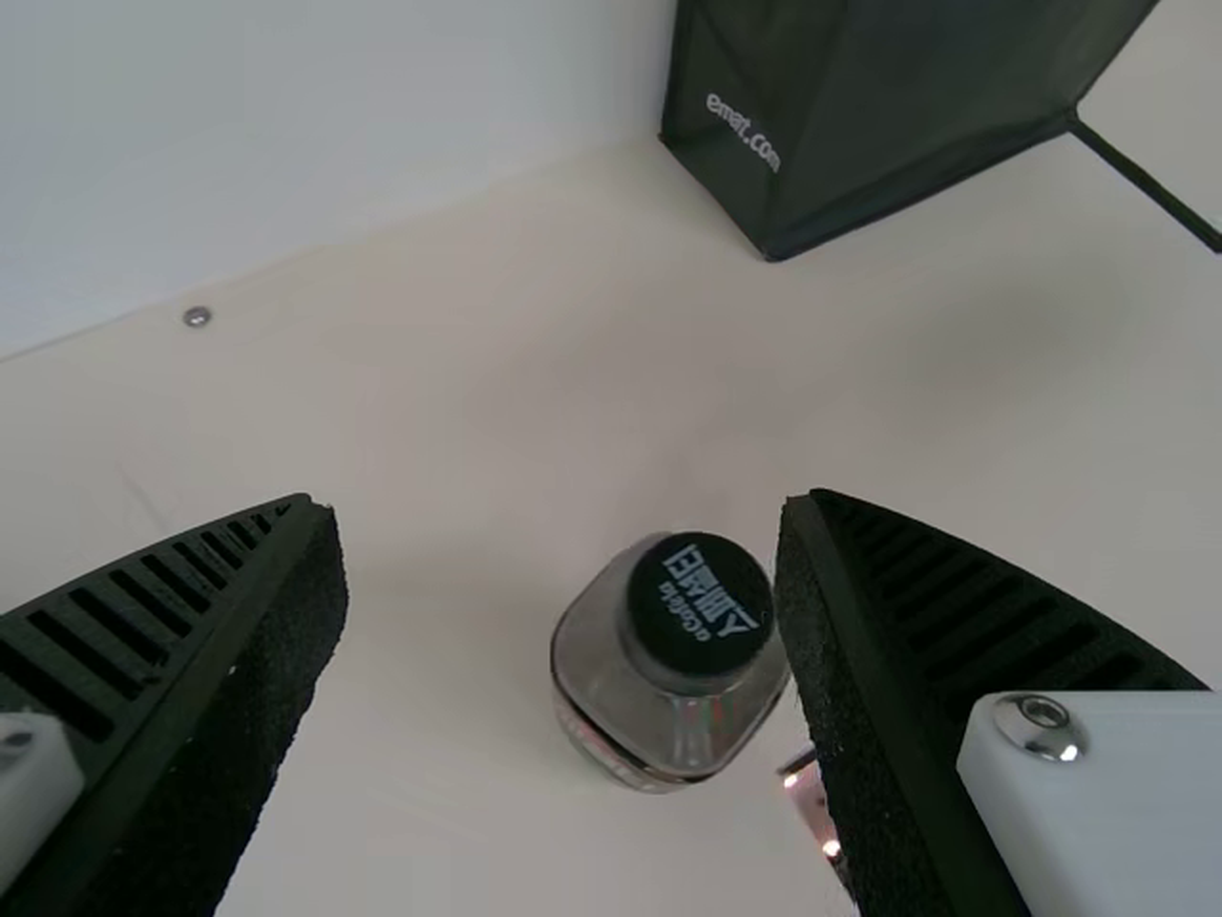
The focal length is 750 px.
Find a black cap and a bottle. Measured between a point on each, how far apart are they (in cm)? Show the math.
Black cap: at (697, 591), depth ≈ 18.8 cm
Bottle: at (669, 654), depth ≈ 18.0 cm
Gap across the image ≈ 1.6 cm
Depth gap = 18.8 − 18.0 = 0.8 cm
Total distance = √(gap across the image² + depth gap²) = √(1.6² + 0.8²) = 1.8 cm
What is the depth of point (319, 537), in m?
0.11
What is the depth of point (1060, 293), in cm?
46.3
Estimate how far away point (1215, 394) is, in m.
0.43
